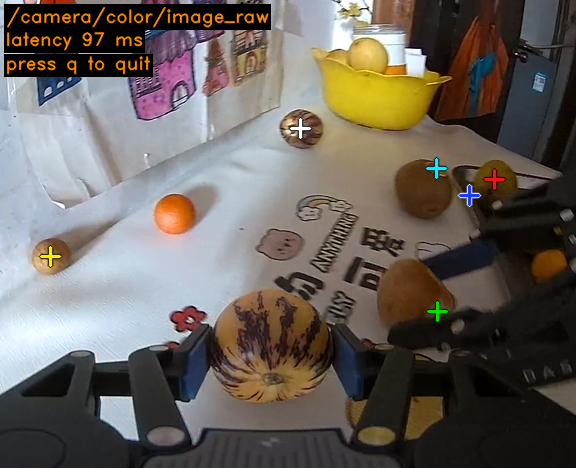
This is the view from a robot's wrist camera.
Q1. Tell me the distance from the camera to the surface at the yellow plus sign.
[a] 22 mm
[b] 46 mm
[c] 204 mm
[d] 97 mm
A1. c

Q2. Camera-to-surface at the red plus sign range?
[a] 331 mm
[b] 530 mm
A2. a

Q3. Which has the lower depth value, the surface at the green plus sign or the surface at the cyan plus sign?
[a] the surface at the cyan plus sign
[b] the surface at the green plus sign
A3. b

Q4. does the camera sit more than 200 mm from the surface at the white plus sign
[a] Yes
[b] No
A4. a

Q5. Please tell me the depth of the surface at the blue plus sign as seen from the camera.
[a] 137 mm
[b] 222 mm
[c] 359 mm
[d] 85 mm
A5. c

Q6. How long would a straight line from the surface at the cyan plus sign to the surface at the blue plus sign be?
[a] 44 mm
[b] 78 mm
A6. b

